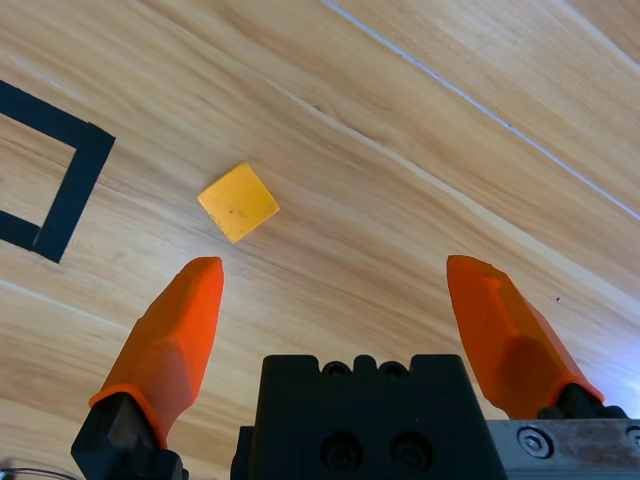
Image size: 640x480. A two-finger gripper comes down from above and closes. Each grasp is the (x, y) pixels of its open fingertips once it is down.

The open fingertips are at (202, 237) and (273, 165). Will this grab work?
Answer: Yes

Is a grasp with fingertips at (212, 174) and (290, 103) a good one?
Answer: No

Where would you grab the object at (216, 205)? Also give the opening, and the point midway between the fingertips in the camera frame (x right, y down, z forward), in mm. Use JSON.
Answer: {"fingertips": [[203, 230], [274, 175]], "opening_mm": 68, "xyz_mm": [-61, -34, 296]}

